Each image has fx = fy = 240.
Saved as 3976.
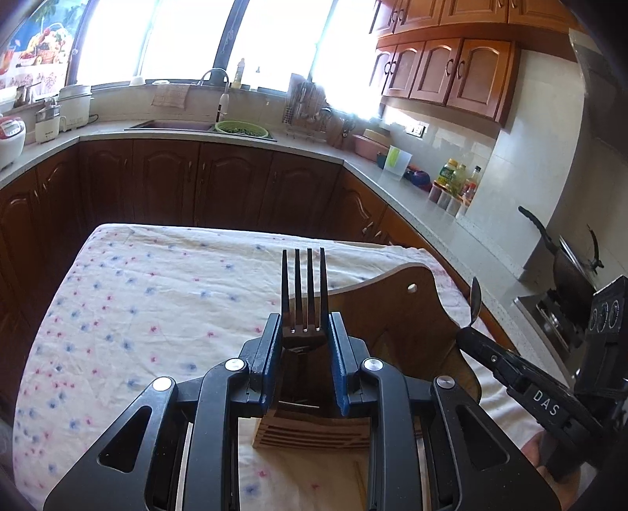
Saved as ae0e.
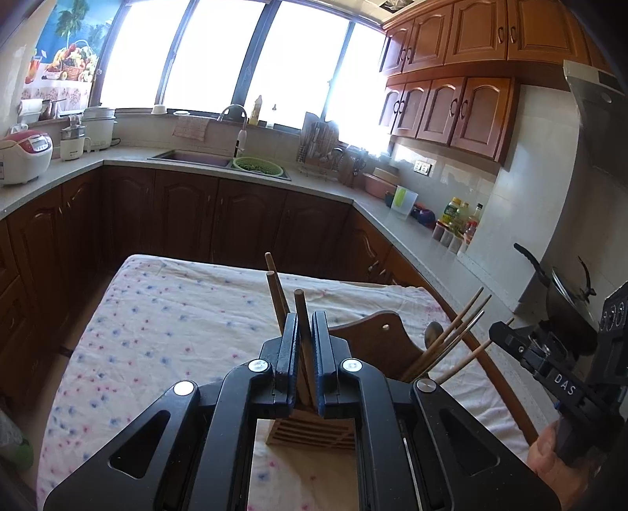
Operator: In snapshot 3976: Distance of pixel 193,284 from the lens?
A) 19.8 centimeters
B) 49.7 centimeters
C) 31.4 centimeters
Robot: C)
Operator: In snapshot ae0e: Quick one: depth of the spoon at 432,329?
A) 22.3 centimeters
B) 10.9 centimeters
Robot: A)
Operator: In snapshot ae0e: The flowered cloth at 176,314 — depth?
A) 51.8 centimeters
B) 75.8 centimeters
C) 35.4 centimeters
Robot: C)
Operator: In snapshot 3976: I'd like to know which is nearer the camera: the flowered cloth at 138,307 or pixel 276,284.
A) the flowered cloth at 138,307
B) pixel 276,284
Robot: A)
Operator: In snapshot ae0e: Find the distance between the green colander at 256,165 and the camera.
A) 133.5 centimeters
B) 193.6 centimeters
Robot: A)
